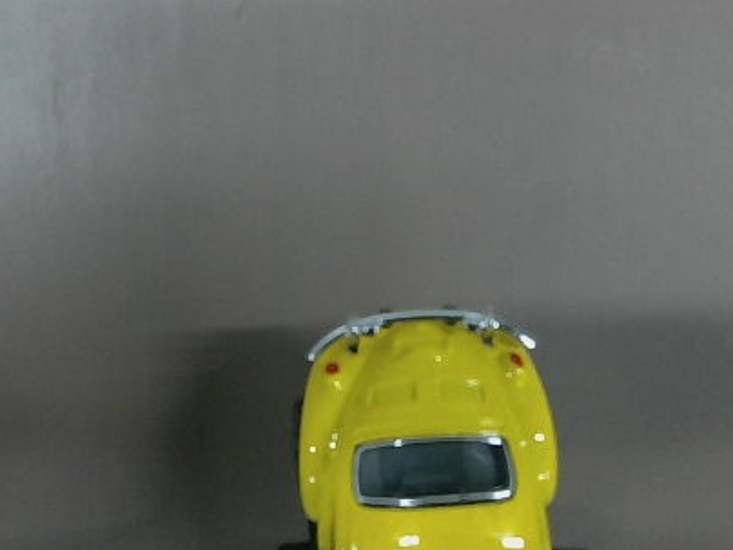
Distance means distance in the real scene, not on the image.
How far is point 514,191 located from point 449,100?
0.086ft

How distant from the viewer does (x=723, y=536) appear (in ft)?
0.717

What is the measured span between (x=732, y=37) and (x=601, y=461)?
0.350 ft

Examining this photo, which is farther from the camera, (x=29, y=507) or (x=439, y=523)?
(x=29, y=507)

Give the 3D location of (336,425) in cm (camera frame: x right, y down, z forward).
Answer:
(-0.5, 2.7, 15.0)

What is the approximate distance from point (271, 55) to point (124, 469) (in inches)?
4.14

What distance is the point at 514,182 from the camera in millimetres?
199

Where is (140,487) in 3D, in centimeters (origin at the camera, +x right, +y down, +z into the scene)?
(-5.6, 5.2, 20.6)

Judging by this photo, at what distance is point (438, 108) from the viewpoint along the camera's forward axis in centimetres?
19.4

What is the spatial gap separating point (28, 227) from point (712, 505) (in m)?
0.183

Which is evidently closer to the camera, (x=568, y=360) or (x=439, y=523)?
(x=439, y=523)

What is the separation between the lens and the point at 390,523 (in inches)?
5.35

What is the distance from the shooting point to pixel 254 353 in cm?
20.2

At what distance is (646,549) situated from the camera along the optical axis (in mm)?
218

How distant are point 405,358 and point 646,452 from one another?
0.094 meters

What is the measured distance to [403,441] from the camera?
14.1cm

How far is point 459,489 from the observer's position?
0.138 m

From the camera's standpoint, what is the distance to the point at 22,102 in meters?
0.189

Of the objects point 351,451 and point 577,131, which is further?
point 577,131

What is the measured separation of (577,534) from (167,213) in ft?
0.430

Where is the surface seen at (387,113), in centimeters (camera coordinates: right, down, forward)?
(0.5, -3.7, 19.4)
